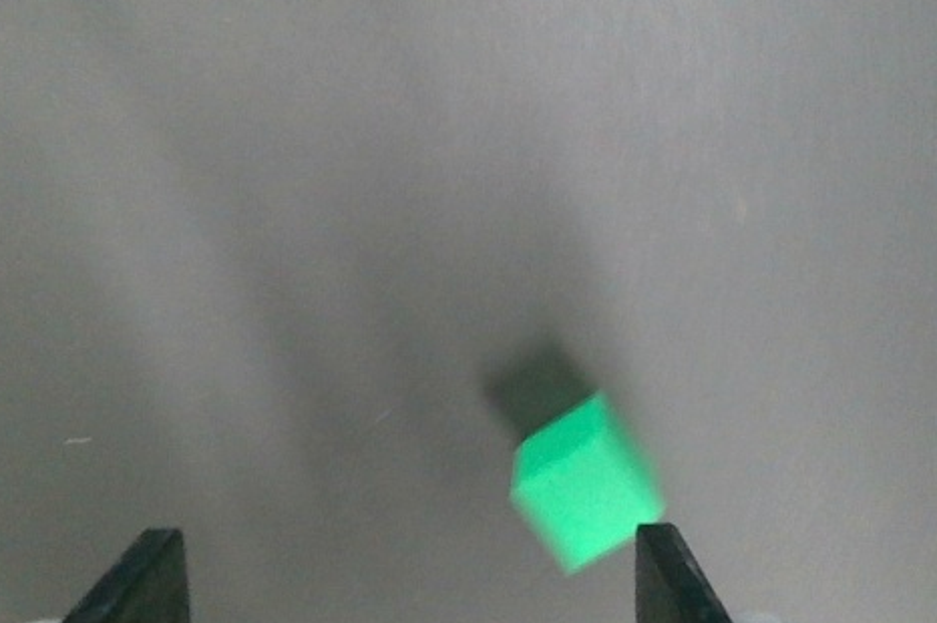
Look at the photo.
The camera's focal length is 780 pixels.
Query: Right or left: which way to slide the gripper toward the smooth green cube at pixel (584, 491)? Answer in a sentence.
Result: It's right for the smooth green cube at pixel (584, 491).
